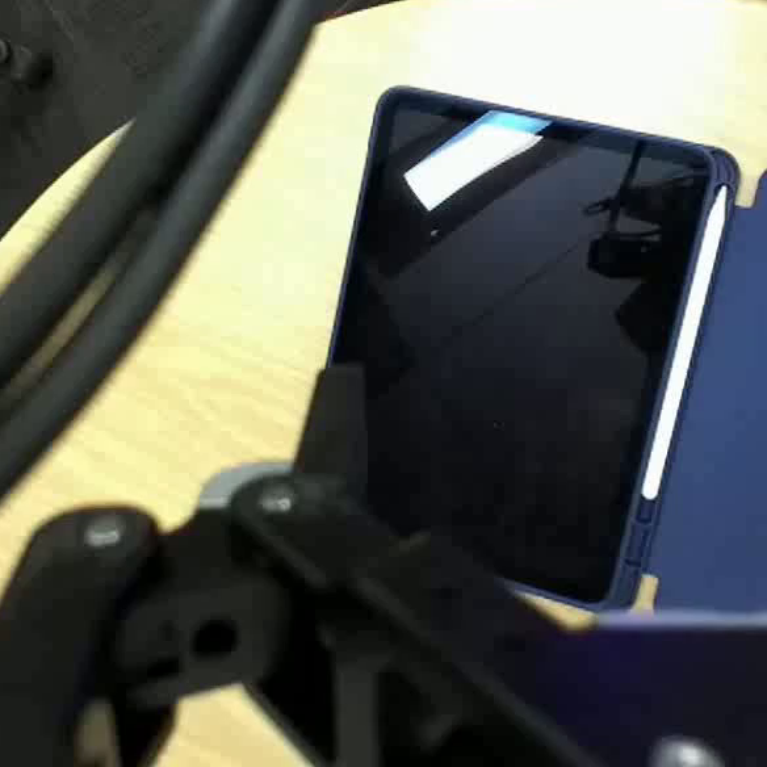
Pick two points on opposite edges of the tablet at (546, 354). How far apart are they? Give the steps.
Real size: about 19.1 cm
Edge pixels: (339, 312), (686, 384)
Apparent size = sqrt((686 - 339)^2 + (384 - 312)^2) = 354 px
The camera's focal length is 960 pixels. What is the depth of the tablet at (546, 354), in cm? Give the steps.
Depth = focal length * real size / apparent size = 960 * 19.1 / 354 = 51.8 cm
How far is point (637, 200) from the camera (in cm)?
49.6
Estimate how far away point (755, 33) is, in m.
0.483
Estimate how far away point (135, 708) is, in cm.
10.6
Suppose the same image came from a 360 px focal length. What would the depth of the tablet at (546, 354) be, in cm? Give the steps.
Depth = focal length * real size / apparent size = 360 * 19.1 / 354 = 19.4 cm
